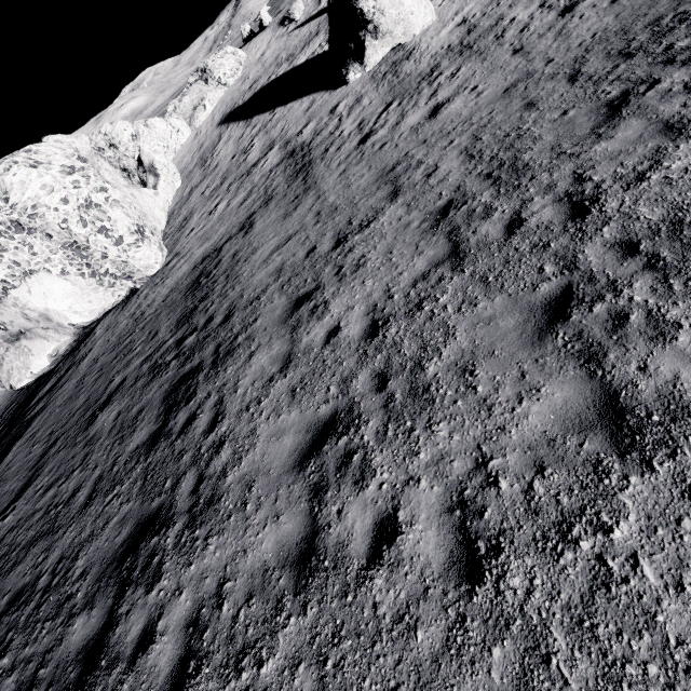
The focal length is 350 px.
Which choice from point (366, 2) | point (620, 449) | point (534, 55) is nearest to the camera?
point (620, 449)

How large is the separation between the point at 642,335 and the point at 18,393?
108ft

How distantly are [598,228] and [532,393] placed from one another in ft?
10.4

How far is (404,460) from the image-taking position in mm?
4754

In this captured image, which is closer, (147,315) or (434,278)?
(434,278)

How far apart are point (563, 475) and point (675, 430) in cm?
114

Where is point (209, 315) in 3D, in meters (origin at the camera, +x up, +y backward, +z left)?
(1.00, -11.59, 4.54)

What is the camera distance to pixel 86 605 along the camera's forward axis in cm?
625

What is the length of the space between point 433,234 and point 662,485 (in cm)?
597

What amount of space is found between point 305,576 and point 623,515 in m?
3.65

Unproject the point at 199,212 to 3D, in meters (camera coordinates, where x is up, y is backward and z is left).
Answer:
(8.29, -21.47, 9.09)

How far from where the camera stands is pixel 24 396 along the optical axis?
21.4 m

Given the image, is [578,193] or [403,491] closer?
[403,491]

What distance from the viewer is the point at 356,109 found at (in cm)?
1686

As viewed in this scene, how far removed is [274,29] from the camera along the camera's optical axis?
34625 mm

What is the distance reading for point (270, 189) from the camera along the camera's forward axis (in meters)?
16.6

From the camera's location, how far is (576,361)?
14.4 ft

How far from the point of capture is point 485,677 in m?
3.08

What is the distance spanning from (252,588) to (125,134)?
38518 millimetres

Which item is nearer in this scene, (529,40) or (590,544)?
(590,544)

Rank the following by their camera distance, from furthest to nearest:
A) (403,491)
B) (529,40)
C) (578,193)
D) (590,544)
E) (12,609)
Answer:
(529,40) > (12,609) > (578,193) > (403,491) > (590,544)

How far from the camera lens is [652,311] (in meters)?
4.29

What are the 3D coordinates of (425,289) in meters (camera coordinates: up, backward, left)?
(1.08, -6.73, -1.57)
